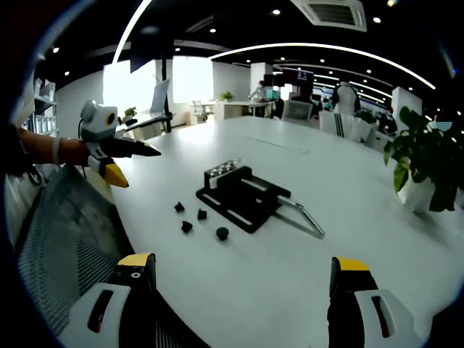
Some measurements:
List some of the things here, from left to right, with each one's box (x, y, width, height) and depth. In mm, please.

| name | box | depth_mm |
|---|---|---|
| white office desk | [112, 117, 352, 231] | 157 |
| green potted plant | [123, 107, 14, 16] | 2440 |
| computer monitor | [150, 79, 20, 35] | 822 |
| small black plastic part | [181, 221, 12, 12] | 227 |
| small black plastic part | [197, 209, 10, 11] | 252 |
| white office desk | [213, 101, 57, 19] | 3803 |
| small black plastic part | [216, 227, 13, 14] | 217 |
| green potted plant | [220, 91, 13, 11] | 4165 |

